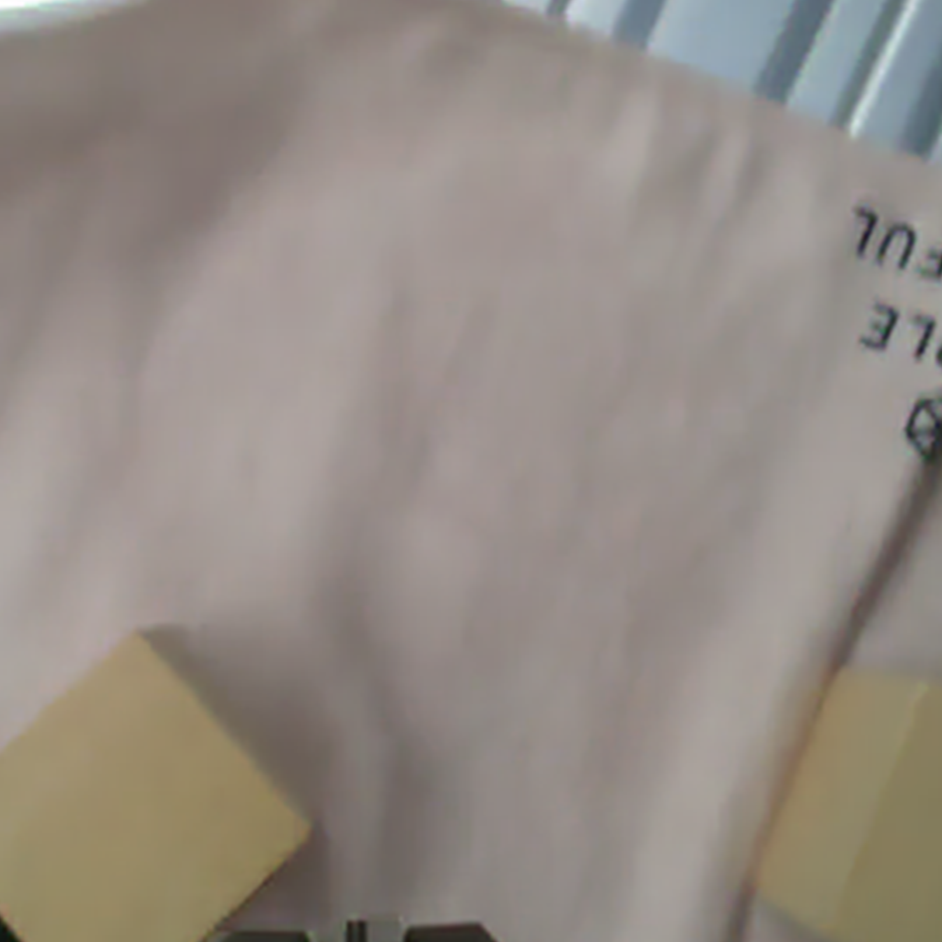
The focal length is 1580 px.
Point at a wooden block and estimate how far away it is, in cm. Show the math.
Position in the image: (120, 828)
Edges: (7, 926), (227, 736)
Span in the image = √((227 - 7)² + (926 - 736)²) = 291 px
True span ≈ 6.0 cm
Depth = focal length · true span / span in the image = 1580 · 6.0 / 291 = 32.6 cm
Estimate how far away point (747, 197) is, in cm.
40.5
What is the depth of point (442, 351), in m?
0.401
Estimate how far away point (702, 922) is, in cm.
39.1
